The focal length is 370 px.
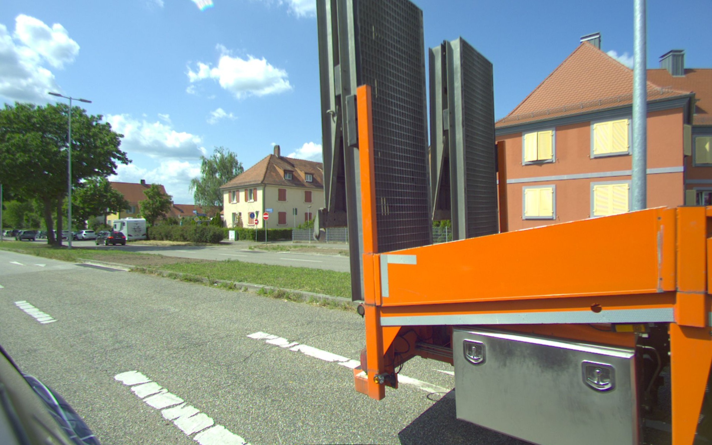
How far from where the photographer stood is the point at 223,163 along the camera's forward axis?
57866 millimetres

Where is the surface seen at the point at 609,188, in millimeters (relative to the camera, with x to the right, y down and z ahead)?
(11587, -1415, 16547)

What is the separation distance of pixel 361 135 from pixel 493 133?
7.55 ft

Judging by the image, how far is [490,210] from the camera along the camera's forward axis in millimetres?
3888

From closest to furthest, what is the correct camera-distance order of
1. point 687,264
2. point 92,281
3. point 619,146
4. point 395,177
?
point 687,264 < point 92,281 < point 619,146 < point 395,177

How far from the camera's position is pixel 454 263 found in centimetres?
1608

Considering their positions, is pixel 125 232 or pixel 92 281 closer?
pixel 92 281

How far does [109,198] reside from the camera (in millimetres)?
57564

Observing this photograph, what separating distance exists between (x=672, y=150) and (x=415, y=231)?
13.6 meters

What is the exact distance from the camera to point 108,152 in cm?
2777

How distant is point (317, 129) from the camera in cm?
248

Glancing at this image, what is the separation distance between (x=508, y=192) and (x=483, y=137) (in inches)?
28.1

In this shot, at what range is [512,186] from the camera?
163 inches

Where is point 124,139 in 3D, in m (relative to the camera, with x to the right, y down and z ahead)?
(-17.35, -6.05, 28.33)

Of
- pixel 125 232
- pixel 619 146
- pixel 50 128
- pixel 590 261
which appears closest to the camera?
pixel 590 261

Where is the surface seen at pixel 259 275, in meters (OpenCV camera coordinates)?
(-2.49, 1.45, 10.13)

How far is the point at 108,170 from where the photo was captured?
28.4 m

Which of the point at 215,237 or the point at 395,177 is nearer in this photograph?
the point at 215,237

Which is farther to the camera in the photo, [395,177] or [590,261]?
[395,177]

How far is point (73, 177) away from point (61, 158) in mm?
2430

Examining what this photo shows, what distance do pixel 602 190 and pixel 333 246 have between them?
17713 mm

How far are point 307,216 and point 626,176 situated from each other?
116ft

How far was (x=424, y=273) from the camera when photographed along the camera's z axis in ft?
38.9
